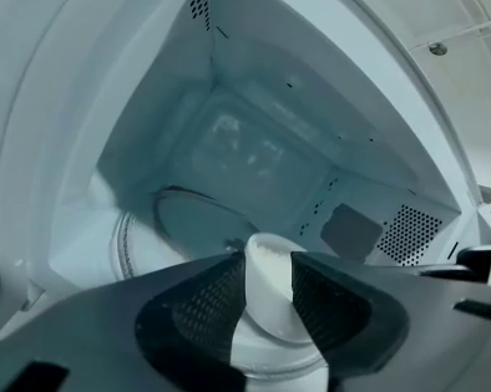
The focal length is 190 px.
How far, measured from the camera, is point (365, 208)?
9.62 inches

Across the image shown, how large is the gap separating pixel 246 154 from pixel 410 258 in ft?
0.934

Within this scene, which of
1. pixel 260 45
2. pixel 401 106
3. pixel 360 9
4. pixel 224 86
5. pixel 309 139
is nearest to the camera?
pixel 360 9

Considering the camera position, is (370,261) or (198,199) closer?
(370,261)

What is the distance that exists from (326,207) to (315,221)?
0.114 feet

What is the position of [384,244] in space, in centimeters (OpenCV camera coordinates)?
(16.5, 6.6, 19.5)

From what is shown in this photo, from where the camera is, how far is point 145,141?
0.205 m

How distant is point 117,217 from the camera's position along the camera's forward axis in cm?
15.0

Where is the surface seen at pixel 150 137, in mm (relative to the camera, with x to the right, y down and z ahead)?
(-121, -69, 218)

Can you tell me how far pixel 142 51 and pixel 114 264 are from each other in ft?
0.409

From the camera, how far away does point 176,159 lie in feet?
1.009

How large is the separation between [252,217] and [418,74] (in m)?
0.323

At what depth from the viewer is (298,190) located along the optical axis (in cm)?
36.4

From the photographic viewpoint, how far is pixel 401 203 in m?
0.191

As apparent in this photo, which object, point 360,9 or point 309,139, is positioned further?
point 309,139

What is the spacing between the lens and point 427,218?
6.11 inches

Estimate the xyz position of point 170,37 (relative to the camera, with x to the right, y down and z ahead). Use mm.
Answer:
(-42, -79, 74)

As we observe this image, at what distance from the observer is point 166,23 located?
0.199 feet

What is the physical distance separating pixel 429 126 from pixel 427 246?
0.142 meters

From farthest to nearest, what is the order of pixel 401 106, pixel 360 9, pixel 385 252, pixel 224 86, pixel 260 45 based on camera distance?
pixel 224 86 > pixel 385 252 > pixel 260 45 > pixel 401 106 > pixel 360 9

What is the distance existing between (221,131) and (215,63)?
14.2cm

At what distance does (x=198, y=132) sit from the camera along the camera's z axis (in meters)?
0.306

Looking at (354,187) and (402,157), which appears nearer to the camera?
(402,157)
